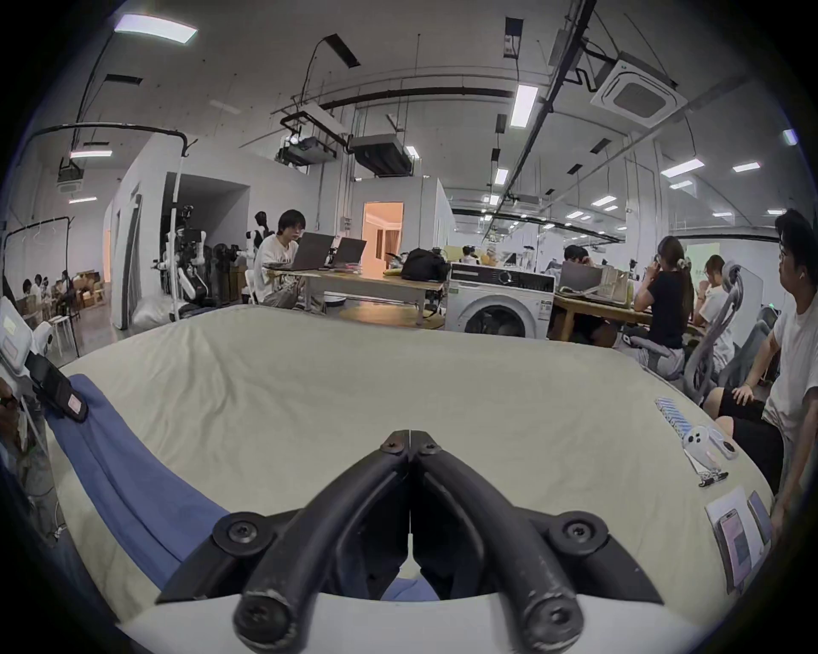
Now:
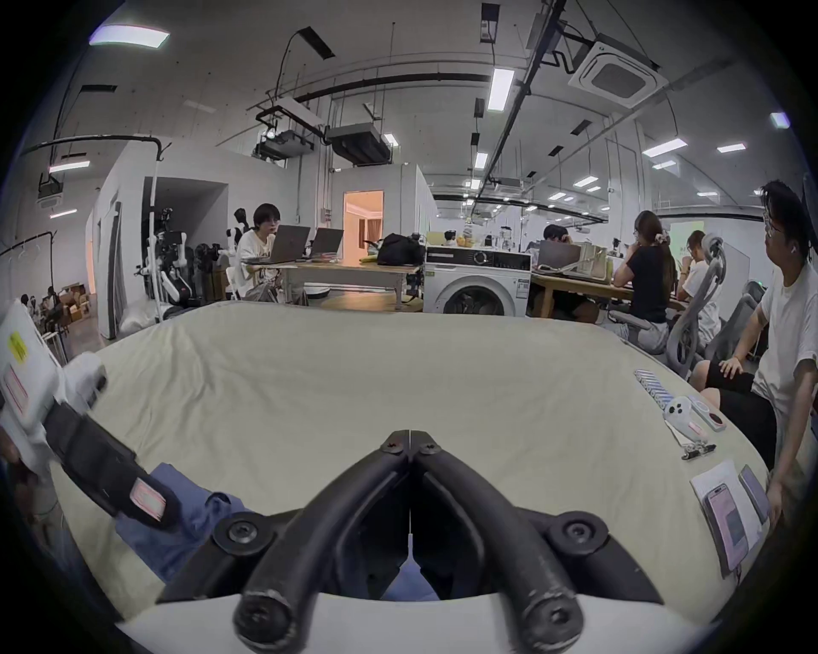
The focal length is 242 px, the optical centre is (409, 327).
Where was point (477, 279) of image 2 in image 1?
[500, 298]
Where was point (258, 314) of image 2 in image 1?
[278, 320]
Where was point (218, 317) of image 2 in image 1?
[237, 321]
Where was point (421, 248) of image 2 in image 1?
[446, 264]
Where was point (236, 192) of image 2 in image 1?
[257, 195]
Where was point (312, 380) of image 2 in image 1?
[343, 400]
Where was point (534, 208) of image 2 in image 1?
[552, 226]
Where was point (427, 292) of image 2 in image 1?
[450, 309]
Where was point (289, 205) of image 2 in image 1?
[310, 212]
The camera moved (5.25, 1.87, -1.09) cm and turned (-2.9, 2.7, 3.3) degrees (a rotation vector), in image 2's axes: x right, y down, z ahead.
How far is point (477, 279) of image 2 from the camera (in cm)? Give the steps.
Match in image 1: (500, 298)
Lens distortion: small
Corrected for the turn = (500, 298) rotated by (2.9, -2.7, -3.3) degrees = (486, 281)
Parallax in x = 486 − 477 = 9 px, too small to triangulate
Depth ≈ 123.9 cm
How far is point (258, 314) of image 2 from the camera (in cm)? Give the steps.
Match in image 1: (278, 320)
Lens distortion: too large to triangulate
Depth ≈ 88.0 cm
